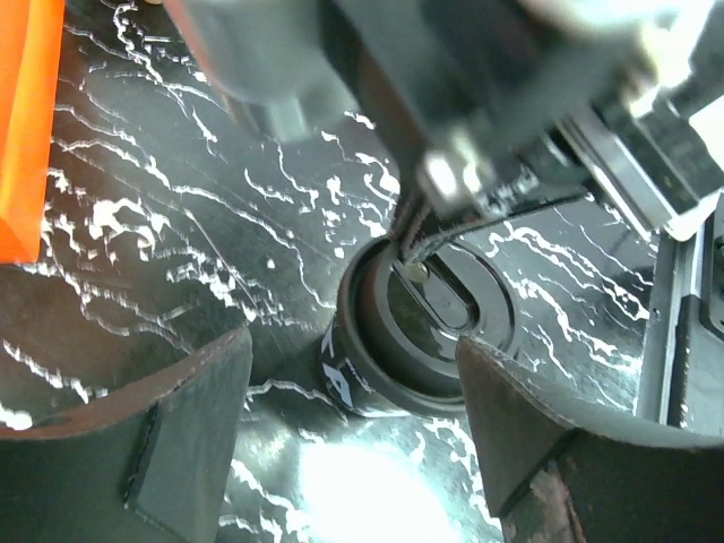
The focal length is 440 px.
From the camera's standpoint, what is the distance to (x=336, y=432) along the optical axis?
258 mm

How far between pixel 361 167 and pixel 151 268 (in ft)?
0.56

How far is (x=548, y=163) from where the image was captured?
79mm

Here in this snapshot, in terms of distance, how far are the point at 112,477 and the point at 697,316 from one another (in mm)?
490

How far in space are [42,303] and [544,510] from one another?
0.26m

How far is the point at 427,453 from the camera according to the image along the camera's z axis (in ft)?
0.89

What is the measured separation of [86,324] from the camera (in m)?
0.24

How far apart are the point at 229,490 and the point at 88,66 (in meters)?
0.29

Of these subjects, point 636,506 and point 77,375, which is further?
point 77,375

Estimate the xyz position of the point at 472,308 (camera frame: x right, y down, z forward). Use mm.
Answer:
(48, 14, 195)

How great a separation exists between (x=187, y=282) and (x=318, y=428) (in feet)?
0.38

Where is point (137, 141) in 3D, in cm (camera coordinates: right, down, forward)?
(-15.1, -8.9, 29.2)

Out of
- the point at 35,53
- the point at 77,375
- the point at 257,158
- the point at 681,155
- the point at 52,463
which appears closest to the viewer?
the point at 52,463

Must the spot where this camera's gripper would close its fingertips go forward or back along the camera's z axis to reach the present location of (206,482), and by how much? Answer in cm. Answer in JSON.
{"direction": "back", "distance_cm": 4.5}

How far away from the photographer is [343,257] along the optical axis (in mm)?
308

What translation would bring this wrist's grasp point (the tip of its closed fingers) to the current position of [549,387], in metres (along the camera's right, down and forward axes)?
(0.042, 0.005, -0.056)

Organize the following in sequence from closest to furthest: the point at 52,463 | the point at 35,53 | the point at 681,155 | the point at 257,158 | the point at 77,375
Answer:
the point at 52,463 → the point at 681,155 → the point at 77,375 → the point at 35,53 → the point at 257,158

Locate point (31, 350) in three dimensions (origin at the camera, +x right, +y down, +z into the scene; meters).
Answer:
(-0.170, 0.038, 0.223)

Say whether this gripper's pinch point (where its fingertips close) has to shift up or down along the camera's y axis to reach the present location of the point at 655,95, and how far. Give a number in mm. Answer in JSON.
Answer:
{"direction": "up", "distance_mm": 50}

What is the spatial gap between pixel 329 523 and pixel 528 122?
0.23 metres

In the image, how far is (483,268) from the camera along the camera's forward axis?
0.21 meters

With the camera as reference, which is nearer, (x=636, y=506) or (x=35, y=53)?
(x=636, y=506)

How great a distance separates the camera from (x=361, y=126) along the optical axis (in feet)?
1.20

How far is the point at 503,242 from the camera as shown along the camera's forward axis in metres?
0.37

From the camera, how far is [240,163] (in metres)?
0.31

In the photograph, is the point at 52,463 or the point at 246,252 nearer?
the point at 52,463

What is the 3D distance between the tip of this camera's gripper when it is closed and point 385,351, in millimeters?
28
